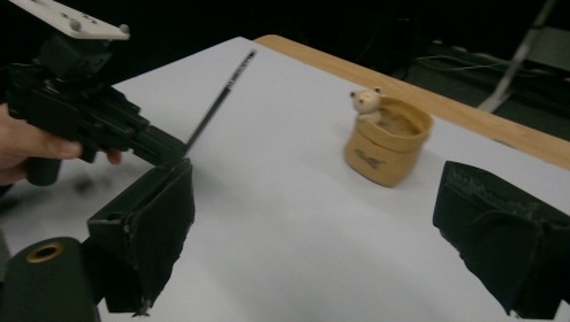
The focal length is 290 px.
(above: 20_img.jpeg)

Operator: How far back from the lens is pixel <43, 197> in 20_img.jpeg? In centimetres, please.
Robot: 33.8
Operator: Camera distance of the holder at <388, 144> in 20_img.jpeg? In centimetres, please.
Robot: 29.5
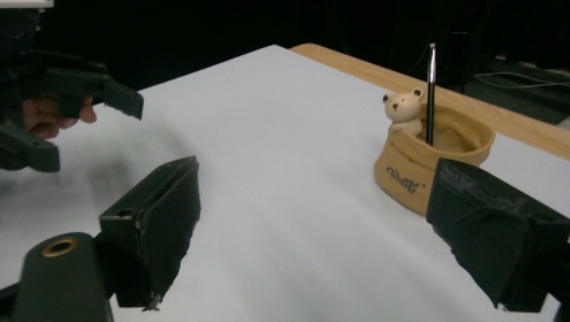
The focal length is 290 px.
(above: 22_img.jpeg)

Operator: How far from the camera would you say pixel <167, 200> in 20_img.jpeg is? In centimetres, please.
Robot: 7.7
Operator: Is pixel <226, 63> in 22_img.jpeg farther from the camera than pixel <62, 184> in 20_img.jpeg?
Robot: yes
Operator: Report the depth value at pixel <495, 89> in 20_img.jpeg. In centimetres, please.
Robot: 158.4
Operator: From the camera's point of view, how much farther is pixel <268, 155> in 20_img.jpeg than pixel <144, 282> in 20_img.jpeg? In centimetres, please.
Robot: 31.2
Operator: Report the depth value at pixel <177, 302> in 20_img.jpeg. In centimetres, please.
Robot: 25.2
